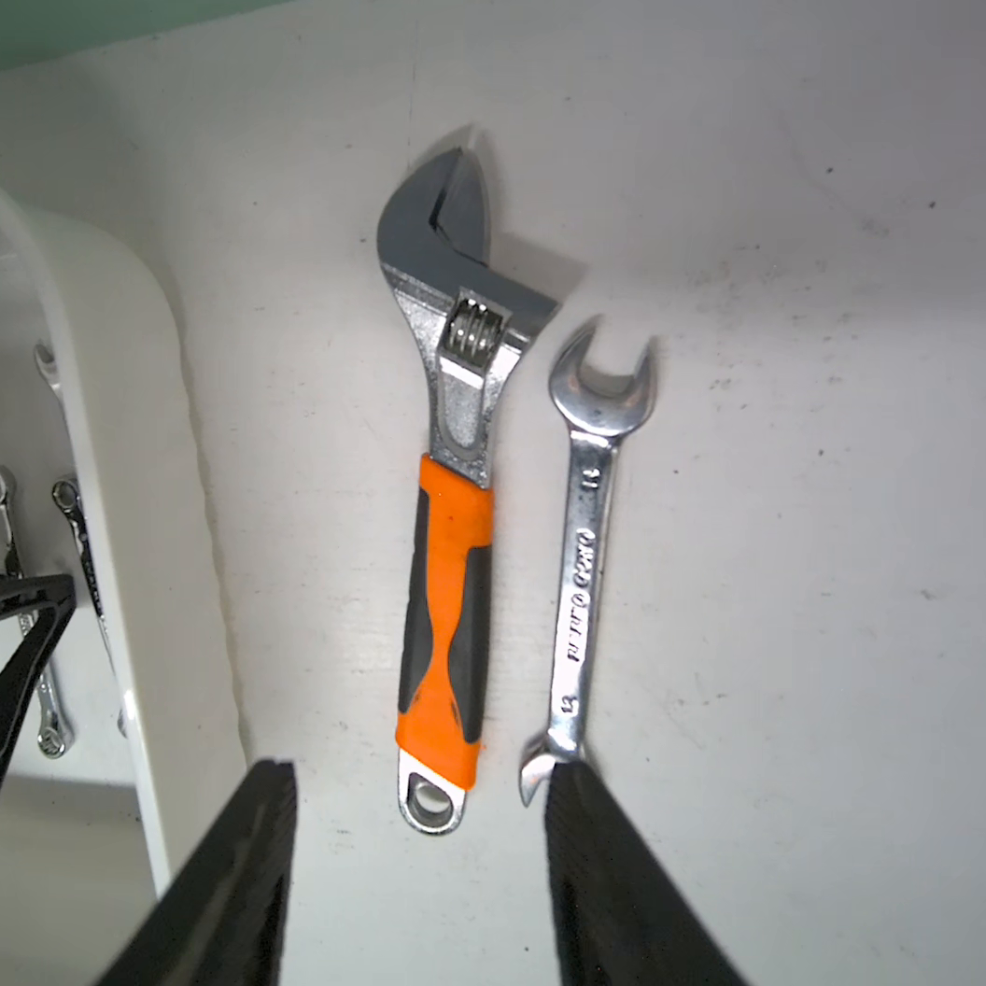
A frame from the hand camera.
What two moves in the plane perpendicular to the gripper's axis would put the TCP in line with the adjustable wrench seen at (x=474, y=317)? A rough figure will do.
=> right: 2 cm and up: 4 cm
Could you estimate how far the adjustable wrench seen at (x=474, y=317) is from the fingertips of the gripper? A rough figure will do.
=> about 12 cm
